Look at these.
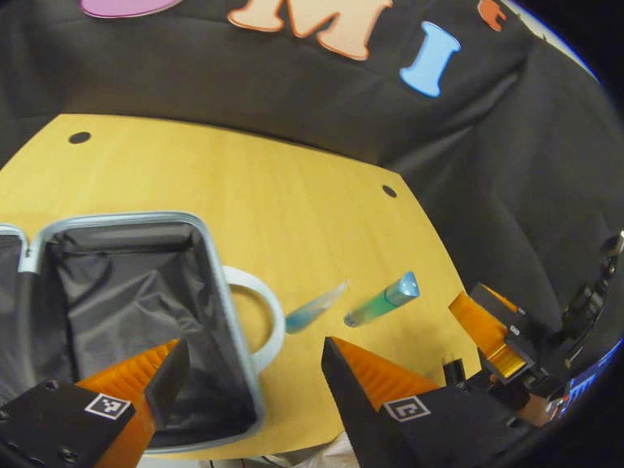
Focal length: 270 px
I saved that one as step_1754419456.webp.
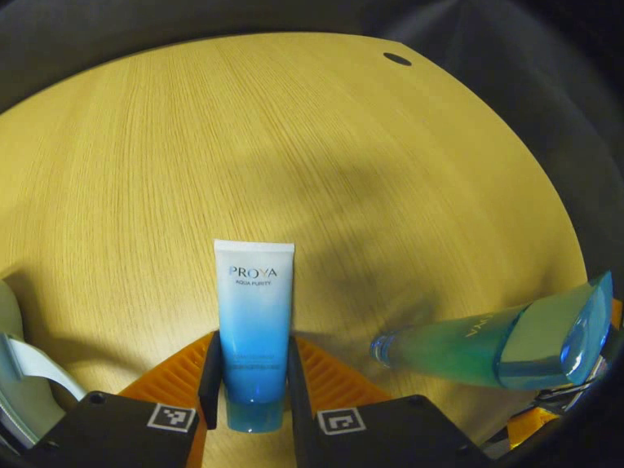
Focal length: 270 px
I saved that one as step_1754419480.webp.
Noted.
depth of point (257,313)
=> 4.5 in.
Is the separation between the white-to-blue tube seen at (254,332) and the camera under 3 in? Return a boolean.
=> False
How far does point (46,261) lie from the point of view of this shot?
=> 4.7 in.
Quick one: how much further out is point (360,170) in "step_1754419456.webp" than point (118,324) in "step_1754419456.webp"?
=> 21.6 in.
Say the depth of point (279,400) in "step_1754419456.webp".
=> 11.0 in.
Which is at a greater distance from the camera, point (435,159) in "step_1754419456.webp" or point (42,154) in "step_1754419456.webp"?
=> Point (435,159) in "step_1754419456.webp".
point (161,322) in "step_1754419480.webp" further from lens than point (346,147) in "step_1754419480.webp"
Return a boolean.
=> False
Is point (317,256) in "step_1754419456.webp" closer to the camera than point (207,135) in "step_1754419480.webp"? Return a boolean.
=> False
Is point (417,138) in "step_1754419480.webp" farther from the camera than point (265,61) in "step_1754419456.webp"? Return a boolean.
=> False
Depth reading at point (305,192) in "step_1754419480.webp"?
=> 7.5 in.
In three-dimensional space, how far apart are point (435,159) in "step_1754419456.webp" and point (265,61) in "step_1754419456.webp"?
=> 26.1 in.
